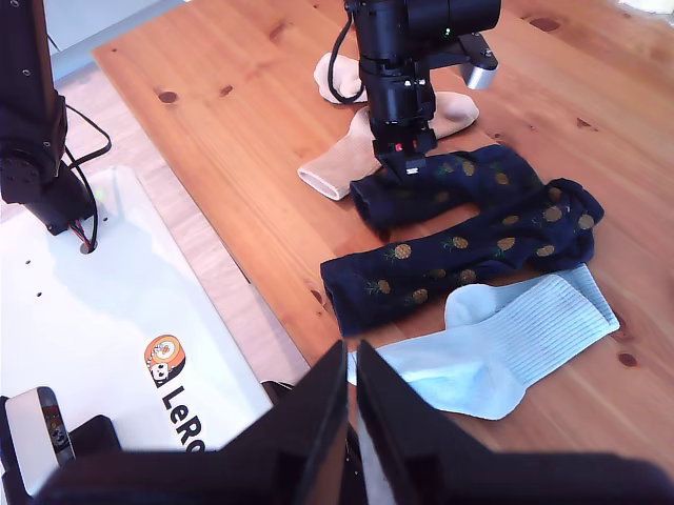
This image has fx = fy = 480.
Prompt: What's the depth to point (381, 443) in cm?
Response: 8.9

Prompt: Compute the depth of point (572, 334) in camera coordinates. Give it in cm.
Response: 40.7

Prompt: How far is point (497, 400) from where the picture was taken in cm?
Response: 37.9

